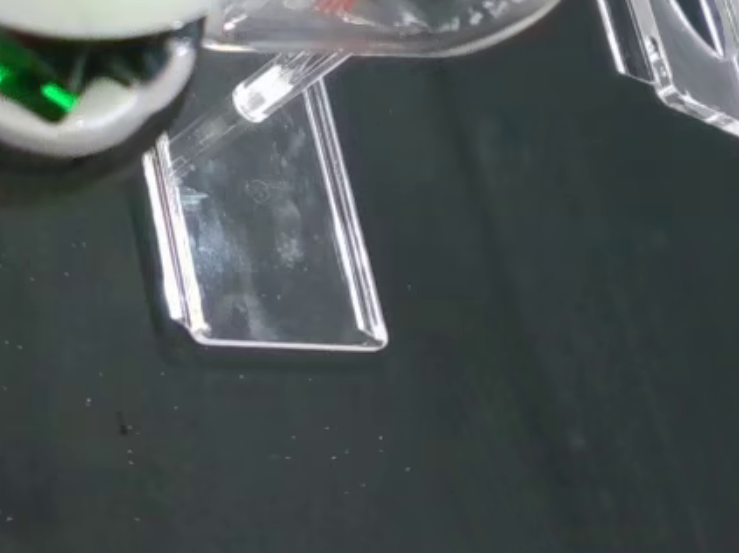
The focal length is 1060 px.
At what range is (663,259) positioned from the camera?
618 mm

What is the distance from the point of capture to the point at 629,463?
510mm

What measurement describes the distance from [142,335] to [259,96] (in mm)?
109

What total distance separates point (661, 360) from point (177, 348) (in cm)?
31.4

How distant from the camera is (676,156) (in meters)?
0.69

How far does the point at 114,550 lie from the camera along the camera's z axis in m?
0.30

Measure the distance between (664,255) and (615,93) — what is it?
10.9 cm

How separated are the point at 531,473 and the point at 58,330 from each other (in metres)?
0.22

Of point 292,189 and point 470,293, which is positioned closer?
point 292,189

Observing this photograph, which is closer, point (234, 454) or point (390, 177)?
point (234, 454)

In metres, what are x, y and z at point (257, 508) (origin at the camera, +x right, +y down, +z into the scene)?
(-0.036, 0.075, 0.340)

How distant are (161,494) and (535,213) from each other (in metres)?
0.28

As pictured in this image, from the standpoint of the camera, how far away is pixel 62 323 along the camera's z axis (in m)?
0.32

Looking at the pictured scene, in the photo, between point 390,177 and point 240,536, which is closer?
point 240,536

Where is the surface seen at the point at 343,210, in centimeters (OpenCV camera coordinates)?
(-1.0, -2.6, 42.2)

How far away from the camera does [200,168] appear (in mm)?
376

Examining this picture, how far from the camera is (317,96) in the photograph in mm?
439

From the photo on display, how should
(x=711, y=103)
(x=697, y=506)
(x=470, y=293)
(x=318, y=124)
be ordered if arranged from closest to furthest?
(x=711, y=103)
(x=318, y=124)
(x=470, y=293)
(x=697, y=506)

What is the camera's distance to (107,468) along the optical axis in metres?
0.31

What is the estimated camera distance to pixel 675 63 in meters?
0.25

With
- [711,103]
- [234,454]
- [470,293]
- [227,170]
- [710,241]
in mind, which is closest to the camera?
[711,103]

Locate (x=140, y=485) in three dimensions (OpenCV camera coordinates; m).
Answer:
(-0.068, 0.062, 0.313)

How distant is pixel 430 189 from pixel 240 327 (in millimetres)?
151
